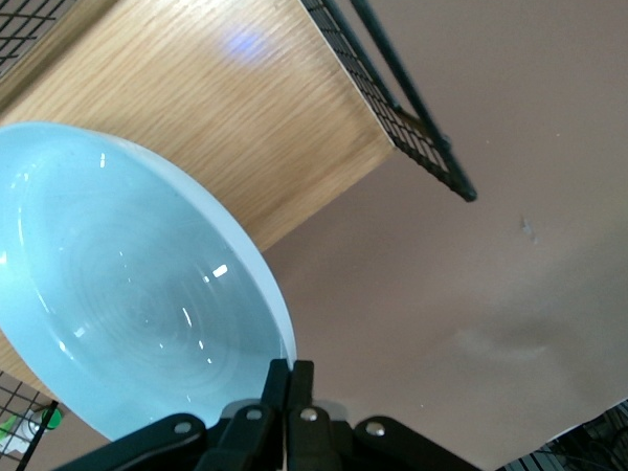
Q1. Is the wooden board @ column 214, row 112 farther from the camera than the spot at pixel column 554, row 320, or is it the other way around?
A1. the spot at pixel column 554, row 320

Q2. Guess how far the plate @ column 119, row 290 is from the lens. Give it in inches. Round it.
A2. 8in

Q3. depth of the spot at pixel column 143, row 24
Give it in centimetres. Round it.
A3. 19cm

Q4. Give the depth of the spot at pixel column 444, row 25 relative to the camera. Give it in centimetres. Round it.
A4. 35cm

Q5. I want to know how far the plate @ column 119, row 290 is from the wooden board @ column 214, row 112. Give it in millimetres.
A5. 99mm

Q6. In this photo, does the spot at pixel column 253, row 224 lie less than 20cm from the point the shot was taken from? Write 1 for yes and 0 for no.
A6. 0

